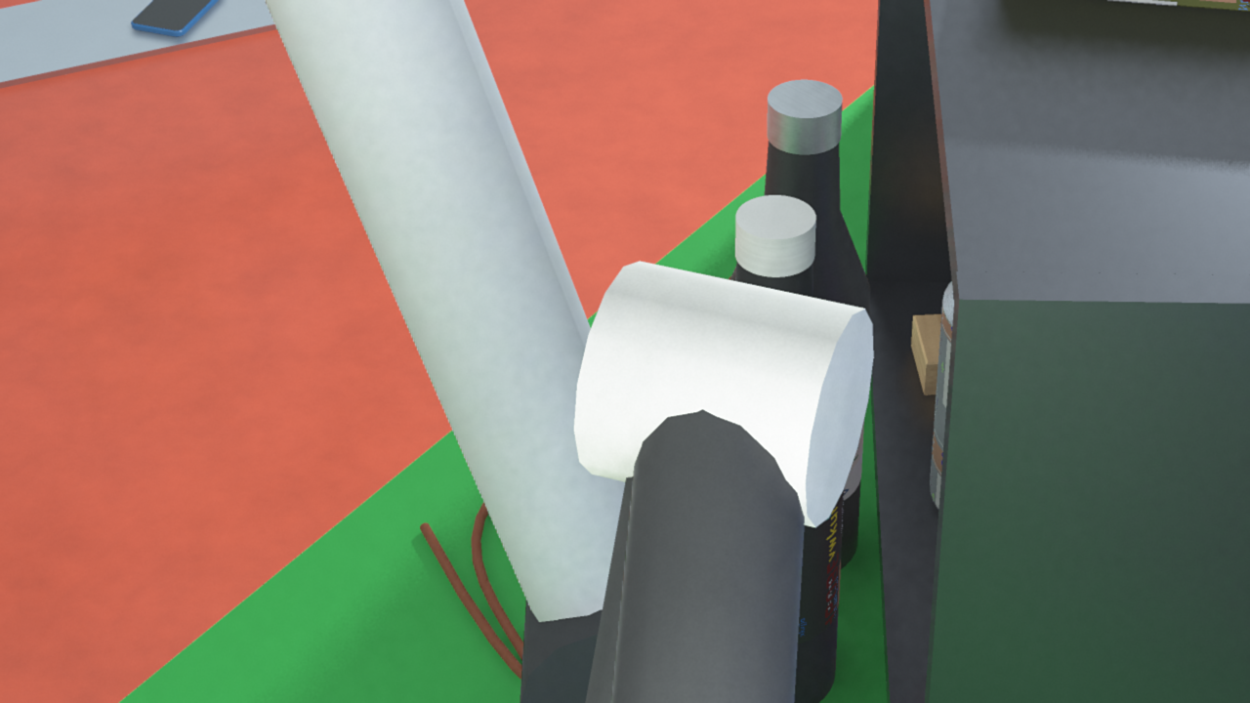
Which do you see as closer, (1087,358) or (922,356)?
(1087,358)

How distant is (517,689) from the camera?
3.645 ft

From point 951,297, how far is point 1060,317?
359mm

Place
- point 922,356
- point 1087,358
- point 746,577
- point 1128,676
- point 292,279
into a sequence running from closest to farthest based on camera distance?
1. point 746,577
2. point 1087,358
3. point 1128,676
4. point 922,356
5. point 292,279

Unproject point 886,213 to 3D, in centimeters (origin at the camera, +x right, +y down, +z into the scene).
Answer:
(13.0, -6.9, 130.1)

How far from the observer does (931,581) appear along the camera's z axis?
1141 mm

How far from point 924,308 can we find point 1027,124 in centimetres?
46.8

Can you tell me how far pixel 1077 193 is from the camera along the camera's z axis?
0.809 meters

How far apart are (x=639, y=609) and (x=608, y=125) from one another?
2.328m

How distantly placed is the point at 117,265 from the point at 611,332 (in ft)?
6.997

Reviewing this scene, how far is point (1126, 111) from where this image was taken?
84.7 centimetres

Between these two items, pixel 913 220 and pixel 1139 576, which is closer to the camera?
pixel 1139 576

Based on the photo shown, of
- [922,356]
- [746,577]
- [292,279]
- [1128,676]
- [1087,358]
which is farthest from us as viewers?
[292,279]

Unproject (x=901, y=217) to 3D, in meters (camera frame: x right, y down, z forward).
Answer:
(0.137, -0.067, 1.302)

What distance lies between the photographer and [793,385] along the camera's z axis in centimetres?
65.5

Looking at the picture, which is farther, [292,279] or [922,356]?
[292,279]

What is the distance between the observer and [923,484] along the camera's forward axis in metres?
1.195

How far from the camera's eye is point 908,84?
1257mm

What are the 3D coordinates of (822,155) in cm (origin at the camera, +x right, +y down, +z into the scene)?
(7.9, -7.8, 105.2)

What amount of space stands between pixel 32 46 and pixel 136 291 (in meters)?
0.533

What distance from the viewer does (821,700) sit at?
1.103 meters

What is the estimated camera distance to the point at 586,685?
0.913m

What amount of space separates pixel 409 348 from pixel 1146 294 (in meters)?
1.883
